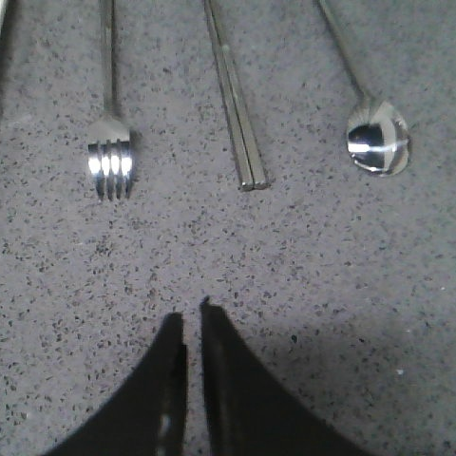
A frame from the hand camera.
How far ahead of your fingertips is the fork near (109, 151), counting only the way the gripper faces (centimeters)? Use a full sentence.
Along where the gripper points, the separation between its tips and the fork near (109, 151) is 16.3 cm.
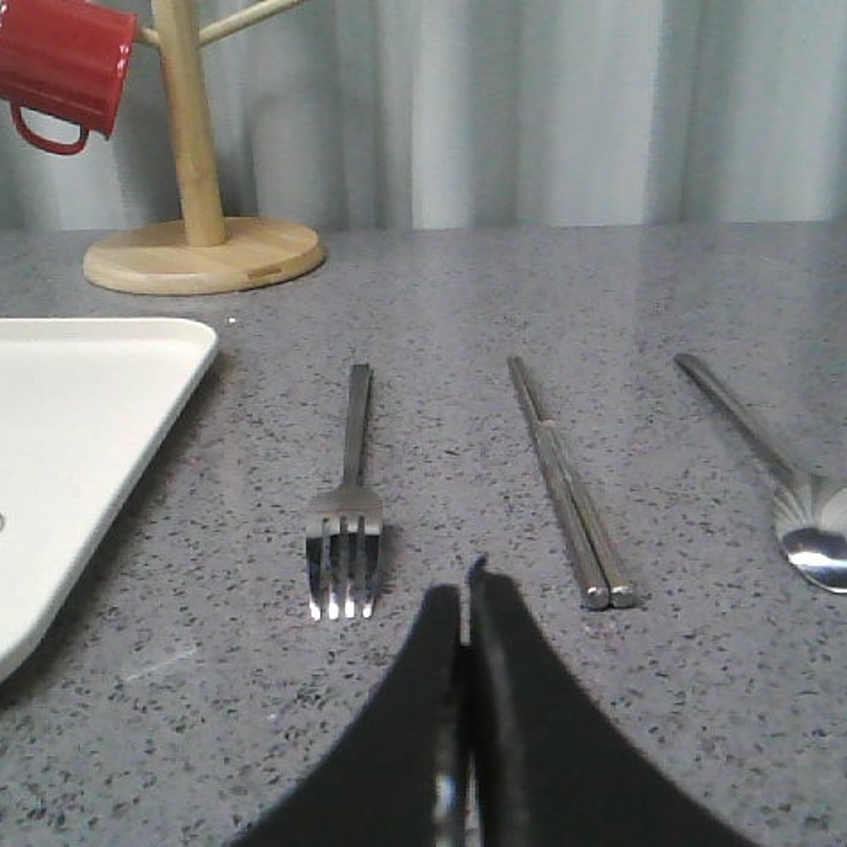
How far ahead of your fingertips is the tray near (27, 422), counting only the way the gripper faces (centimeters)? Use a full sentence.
Along where the gripper points, the separation between its tips and the tray near (27, 422) is 24.0 cm.
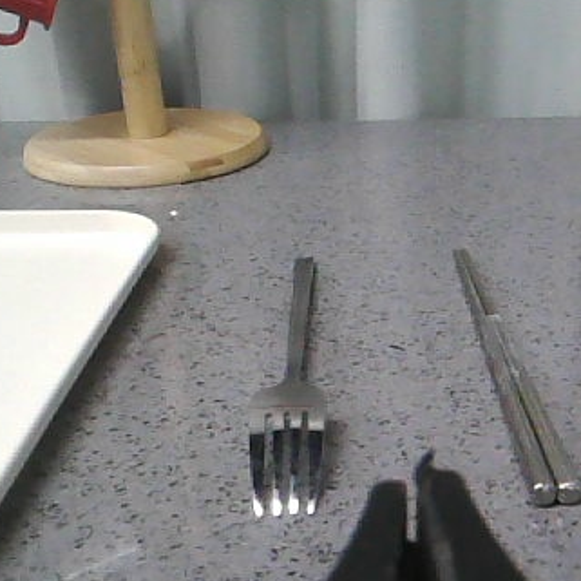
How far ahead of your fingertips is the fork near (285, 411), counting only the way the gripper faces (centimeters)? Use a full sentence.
Along where the gripper points, the separation between its tips and the fork near (285, 411) is 14.6 cm.
